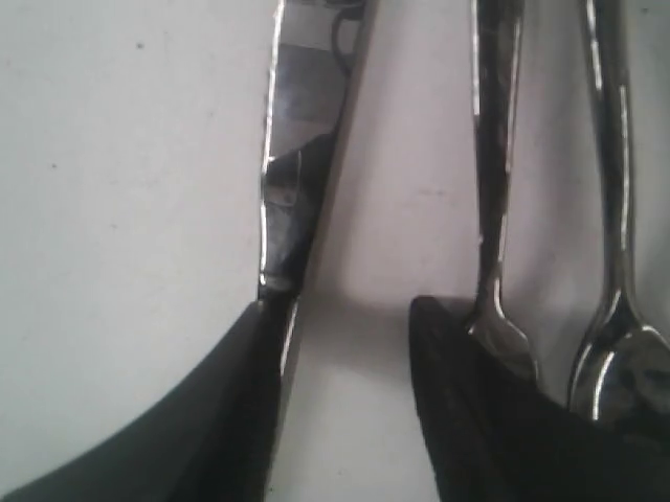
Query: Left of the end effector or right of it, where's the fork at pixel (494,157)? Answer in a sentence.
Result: To center on the fork at pixel (494,157), the arm must translate right.
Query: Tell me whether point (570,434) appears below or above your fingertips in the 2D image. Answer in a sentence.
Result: Point (570,434) appears below the fingertips in the 2D image.
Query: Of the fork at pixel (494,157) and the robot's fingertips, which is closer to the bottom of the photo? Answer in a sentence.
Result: The robot's fingertips are nearer the bottom of the photo than the fork at pixel (494,157).
